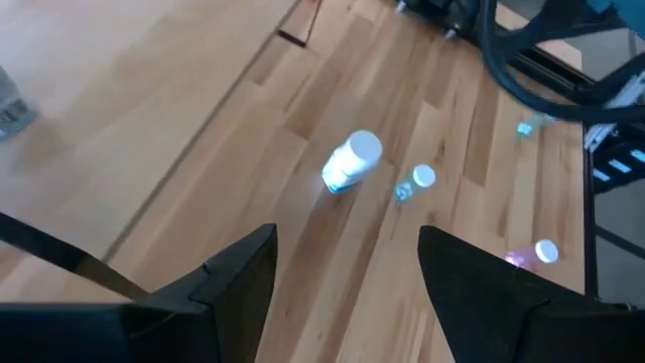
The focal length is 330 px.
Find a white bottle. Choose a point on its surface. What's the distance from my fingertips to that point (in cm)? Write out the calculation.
Where the fingertips would meet: pixel (355, 241), depth ≈ 11.0 cm
White bottle: pixel (355, 157), depth ≈ 34.4 cm
Ahead = object depth - fingertip depth = 34.4 - 11.0 = 23.4 cm
Right of the fingertips ≈ 2.2 cm
Down from the fingertips ≈ -4.7 cm
Straight-line distance = sqrt(ahead^2 + right^2 + down^2) = sqrt(23.4^2 + 2.2^2 + (-4.7)^2) = 24.0 cm
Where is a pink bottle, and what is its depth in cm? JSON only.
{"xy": [527, 257], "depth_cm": 41.3}
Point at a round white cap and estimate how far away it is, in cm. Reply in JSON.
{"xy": [545, 246], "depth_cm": 39.5}
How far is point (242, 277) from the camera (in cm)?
7.0
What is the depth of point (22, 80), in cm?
21.3
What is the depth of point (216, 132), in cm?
39.8
